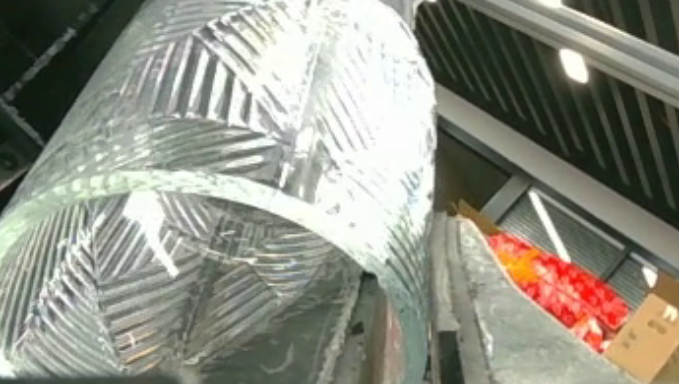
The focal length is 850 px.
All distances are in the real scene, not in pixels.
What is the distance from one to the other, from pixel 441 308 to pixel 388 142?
4.2 centimetres

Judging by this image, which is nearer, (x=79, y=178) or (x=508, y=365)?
(x=508, y=365)

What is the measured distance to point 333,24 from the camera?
5.75 inches

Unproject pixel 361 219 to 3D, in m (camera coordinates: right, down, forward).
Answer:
(0.003, 0.004, 0.118)

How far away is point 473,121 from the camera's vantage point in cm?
466.7

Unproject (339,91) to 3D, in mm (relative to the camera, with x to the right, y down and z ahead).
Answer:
(0, -16, 134)

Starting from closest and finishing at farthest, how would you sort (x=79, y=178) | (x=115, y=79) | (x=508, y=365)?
(x=508, y=365)
(x=79, y=178)
(x=115, y=79)

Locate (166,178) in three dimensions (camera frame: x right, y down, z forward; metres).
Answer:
(-0.022, -0.002, 0.114)

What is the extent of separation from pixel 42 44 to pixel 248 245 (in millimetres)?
121

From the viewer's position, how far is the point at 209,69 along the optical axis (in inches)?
5.11

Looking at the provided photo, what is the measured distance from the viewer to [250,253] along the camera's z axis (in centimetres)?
15.3

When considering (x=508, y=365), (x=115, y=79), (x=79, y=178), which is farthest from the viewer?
(x=115, y=79)

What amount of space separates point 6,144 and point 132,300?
0.372ft

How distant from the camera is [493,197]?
14.784 feet

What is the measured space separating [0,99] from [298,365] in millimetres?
179

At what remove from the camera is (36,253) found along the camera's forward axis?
137 millimetres

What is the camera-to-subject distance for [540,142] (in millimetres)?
4584

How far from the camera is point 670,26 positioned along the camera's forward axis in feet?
9.070

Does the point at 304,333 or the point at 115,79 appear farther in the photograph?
the point at 115,79

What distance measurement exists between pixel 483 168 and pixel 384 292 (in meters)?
4.551

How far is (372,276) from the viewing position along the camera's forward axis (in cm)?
11.2

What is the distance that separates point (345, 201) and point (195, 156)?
0.021 meters
